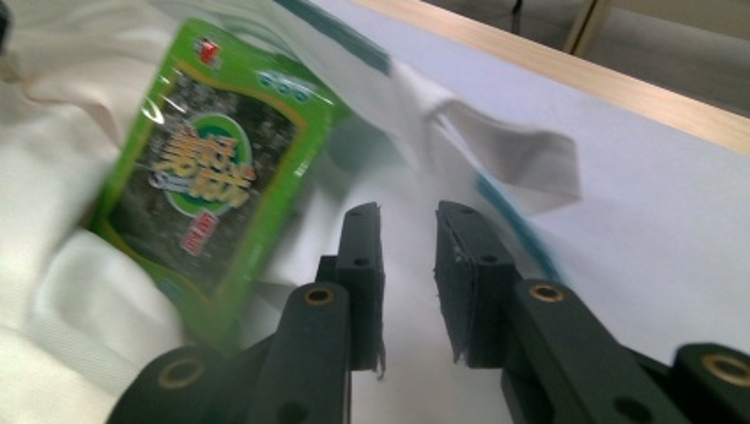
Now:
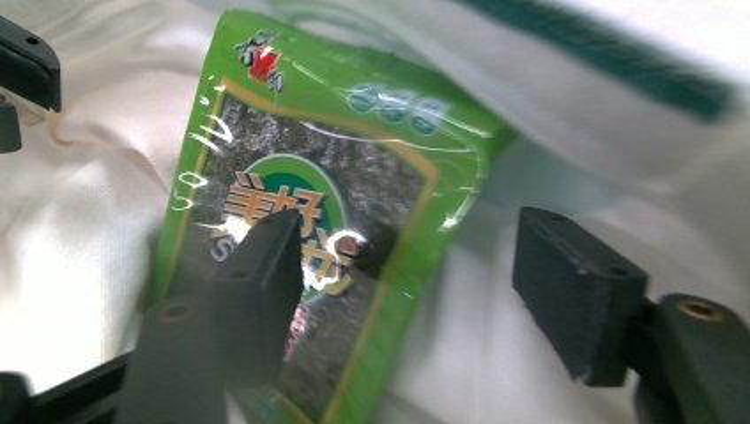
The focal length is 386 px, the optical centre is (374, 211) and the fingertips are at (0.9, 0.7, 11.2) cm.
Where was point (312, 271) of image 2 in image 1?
[222, 191]
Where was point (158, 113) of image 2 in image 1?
[122, 85]
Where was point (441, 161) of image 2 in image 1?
[309, 121]
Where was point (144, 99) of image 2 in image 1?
[110, 74]
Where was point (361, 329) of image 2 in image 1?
[249, 229]
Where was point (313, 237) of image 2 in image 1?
[227, 169]
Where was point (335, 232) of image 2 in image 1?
[242, 165]
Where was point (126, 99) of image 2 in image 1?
[95, 73]
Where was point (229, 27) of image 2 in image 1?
[190, 28]
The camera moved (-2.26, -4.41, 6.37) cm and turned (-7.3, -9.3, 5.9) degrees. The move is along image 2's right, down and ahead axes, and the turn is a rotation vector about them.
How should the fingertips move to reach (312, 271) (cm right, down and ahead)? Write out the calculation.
Match in image 1: (222, 191)
Lens distortion: small
With the camera's turn undone = (222, 191) rotated by (7.3, 9.3, -5.9) degrees = (286, 155)
Parallax in y = 155 - 271 = -116 px
Pixels from centre = 155 - 211 = -56 px
Depth = (focal length × move down - pixels from centre × move ahead) / parallax = (386 × (-4.41) - (-56) × 6.37) / (-116) = (-1702.26 - (-356.72)) / (-116) = -1345.54 / (-116) = 11.6 cm
Right of the camera = (x - centre x) × depth / focal length = (312 - 374) × 11.6 / 386 = -1.9 cm
Down from the camera = (y - centre y) × depth / focal length = (271 - 211) × 11.6 / 386 = 1.8 cm
Offset = (right, down, depth) - fingertips = (-1.9, 1.8, 11.6) - (0.9, 0.7, 11.2) = (-2.8, 1.1, 0.4) cm
Would the fingertips close on that exact spot? maybe
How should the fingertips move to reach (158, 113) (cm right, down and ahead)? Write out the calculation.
Match in image 1: (122, 85)
Lens distortion: small
With the camera's turn undone = (122, 85) rotated by (7.3, 9.3, -5.9) degrees = (182, 65)
Parallax in y = 65 - 113 = -48 px
Pixels from centre = 65 - 211 = -146 px
Depth = (focal length × move down - pixels from centre × move ahead) / parallax = (386 × (-4.41) - (-146) × 6.37) / (-48) = (-1702.26 - (-930.02)) / (-48) = -772.24 / (-48) = 16.1 cm
Right of the camera = (x - centre x) × depth / focal length = (158 - 374) × 16.1 / 386 = -9.0 cm
Down from the camera = (y - centre y) × depth / focal length = (113 - 211) × 16.1 / 386 = -4.1 cm
Offset = (right, down, depth) - fingertips = (-9.0, -4.1, 16.1) - (0.9, 0.7, 11.2) = (-9.9, -4.8, 4.9) cm
Would the fingertips close on that exact spot? no
